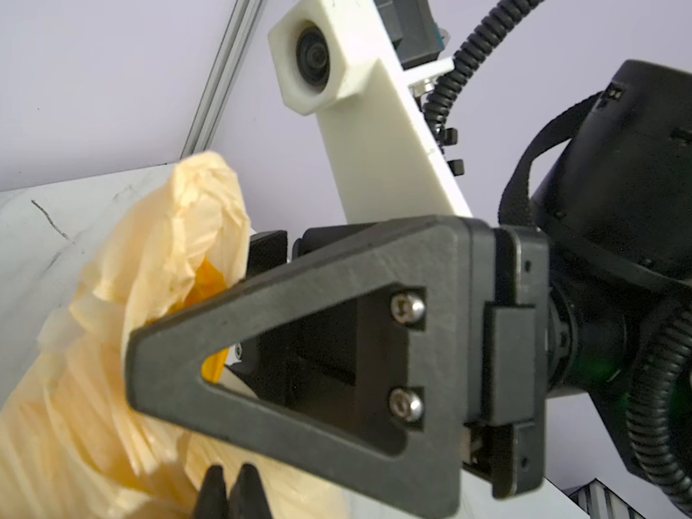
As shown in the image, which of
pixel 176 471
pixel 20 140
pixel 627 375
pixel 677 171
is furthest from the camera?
pixel 20 140

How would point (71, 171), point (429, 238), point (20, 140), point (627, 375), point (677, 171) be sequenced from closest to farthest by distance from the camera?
point (429, 238), point (677, 171), point (627, 375), point (20, 140), point (71, 171)

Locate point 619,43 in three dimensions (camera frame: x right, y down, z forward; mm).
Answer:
(269, -209, 524)

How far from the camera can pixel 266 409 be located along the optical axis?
0.309ft

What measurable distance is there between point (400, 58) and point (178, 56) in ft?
1.738

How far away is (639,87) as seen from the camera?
0.166 meters

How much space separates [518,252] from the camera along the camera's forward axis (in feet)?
0.394

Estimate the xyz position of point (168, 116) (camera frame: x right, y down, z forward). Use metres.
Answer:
(-0.275, -0.209, 0.615)

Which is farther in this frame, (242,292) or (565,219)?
(565,219)

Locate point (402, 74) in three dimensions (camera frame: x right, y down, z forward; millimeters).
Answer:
(16, -54, 140)

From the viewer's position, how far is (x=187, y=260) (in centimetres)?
8.4

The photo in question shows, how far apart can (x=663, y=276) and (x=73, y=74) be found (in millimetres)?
523

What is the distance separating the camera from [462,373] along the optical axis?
0.108 m

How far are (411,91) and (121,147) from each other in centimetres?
54.6

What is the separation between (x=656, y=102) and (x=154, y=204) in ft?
0.523

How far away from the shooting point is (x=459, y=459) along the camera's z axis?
10.9 centimetres

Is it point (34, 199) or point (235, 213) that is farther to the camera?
point (34, 199)

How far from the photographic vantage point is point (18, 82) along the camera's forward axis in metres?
0.371

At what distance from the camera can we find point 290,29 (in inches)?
5.50

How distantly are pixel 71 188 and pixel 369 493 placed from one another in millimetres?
524

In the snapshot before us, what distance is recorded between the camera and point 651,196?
0.166 m

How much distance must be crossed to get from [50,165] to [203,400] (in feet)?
1.722

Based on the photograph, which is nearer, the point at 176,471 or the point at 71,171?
the point at 176,471
